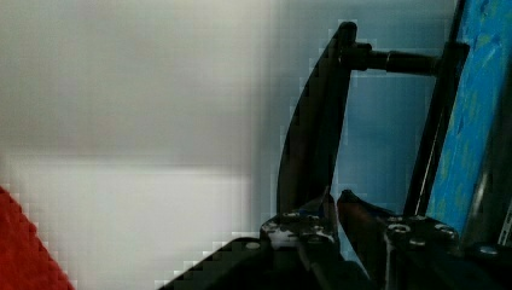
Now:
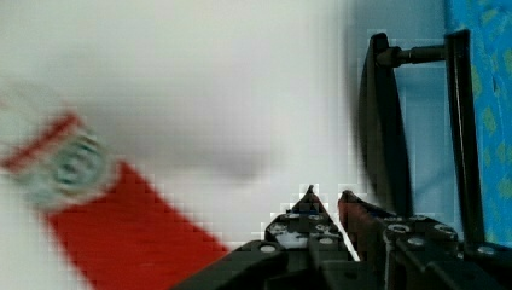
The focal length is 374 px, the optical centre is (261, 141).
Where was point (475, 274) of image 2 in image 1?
on the gripper
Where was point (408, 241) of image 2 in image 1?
on the gripper
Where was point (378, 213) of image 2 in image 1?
on the gripper
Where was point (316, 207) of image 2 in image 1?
on the gripper
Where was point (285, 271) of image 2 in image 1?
on the gripper
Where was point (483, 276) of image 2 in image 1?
on the gripper
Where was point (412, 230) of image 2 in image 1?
on the gripper
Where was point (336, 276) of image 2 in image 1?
on the gripper
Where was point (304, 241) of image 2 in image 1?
on the gripper
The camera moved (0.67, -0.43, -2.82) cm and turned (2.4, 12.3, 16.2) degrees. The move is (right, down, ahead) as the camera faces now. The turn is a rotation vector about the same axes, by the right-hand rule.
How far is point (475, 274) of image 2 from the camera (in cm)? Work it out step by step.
Match in image 1: it moves with the camera, so can't triangulate
Depth: about 8.9 cm
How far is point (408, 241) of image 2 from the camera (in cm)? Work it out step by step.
Match in image 1: it moves with the camera, so can't triangulate
Depth: about 11.8 cm
